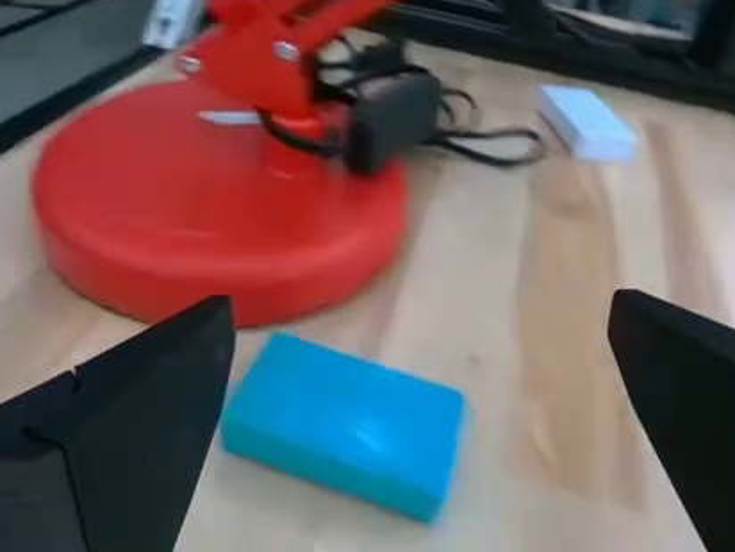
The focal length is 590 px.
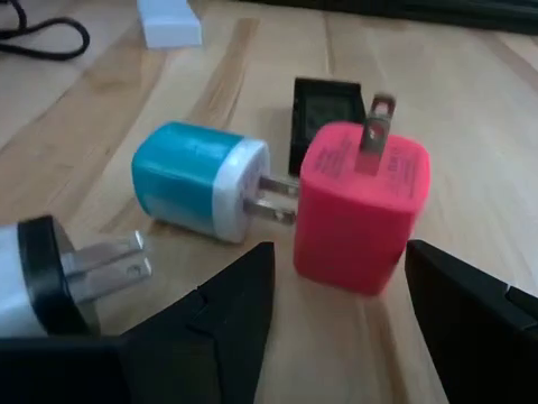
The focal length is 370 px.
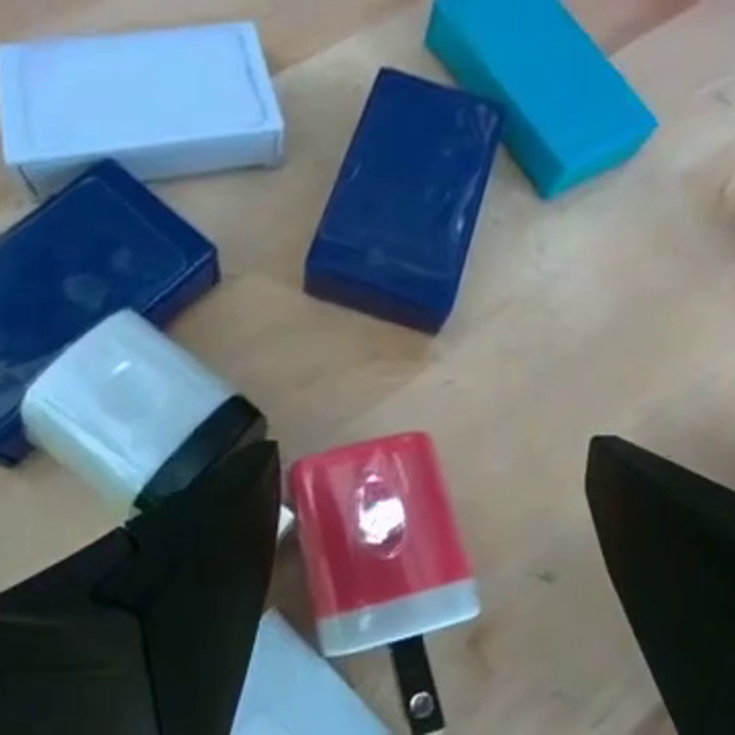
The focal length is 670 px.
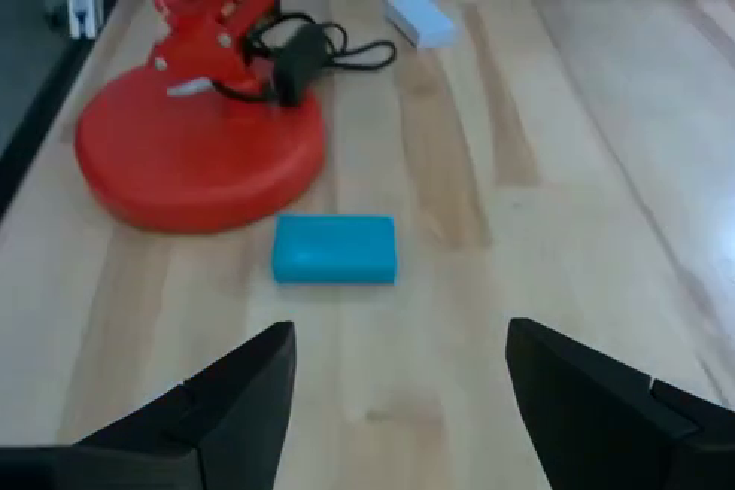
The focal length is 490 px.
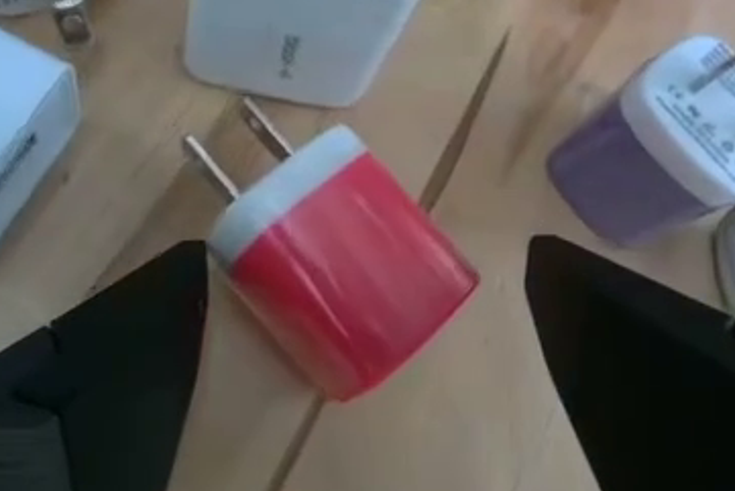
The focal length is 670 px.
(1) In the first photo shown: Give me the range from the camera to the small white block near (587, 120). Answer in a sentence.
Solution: The distance from the camera to the small white block near (587, 120) is 33.3 centimetres.
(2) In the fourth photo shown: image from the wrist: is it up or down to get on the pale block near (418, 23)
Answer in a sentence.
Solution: In the camera picture, the vertical way to aim at the pale block near (418, 23) is up.
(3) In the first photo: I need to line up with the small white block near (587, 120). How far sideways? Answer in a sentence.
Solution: To be in line with the small white block near (587, 120), the fingertips should slide 10.5 centimetres right.
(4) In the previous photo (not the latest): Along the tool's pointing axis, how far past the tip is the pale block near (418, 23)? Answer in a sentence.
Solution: The approach depth from the fingertips to the pale block near (418, 23) is about 33.4 centimetres.
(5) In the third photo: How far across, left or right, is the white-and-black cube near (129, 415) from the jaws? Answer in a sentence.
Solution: To be in line with the white-and-black cube near (129, 415), the fingertips should slide 5.6 centimetres left.
